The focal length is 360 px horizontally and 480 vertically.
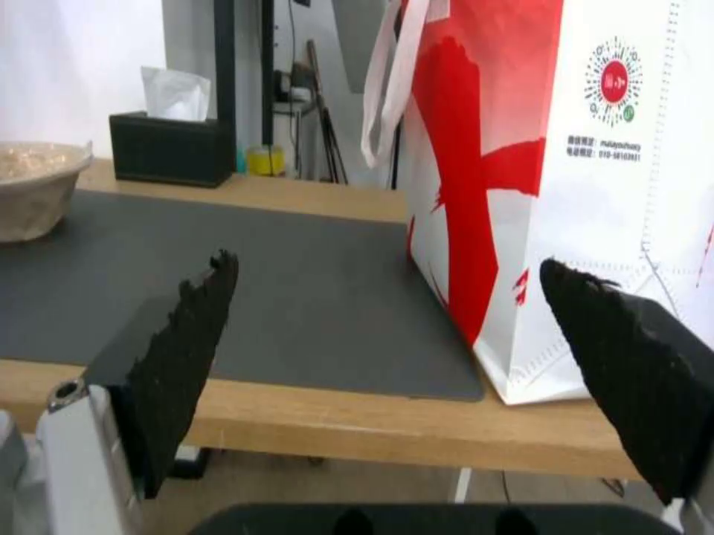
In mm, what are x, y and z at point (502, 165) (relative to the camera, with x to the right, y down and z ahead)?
(112, -59, 271)

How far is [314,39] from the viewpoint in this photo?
264.5 centimetres

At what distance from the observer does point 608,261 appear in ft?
0.88

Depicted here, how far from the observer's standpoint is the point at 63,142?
33.22 inches

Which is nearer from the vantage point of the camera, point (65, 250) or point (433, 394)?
point (433, 394)

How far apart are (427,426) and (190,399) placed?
0.709 feet

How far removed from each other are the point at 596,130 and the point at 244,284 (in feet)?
1.19

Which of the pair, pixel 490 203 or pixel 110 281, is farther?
pixel 110 281

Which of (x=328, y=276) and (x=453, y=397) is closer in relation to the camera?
(x=453, y=397)

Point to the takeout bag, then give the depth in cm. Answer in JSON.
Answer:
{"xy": [594, 185], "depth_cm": 25.8}

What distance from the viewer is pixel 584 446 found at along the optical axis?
10.72 inches

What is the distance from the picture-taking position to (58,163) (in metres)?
0.54

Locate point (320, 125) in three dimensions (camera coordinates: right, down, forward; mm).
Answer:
(-257, -793, 2639)

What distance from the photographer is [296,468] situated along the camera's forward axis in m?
1.20

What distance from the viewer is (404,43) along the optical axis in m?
0.29

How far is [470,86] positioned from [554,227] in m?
0.10

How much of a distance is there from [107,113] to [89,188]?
252 millimetres

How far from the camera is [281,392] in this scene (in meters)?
0.29
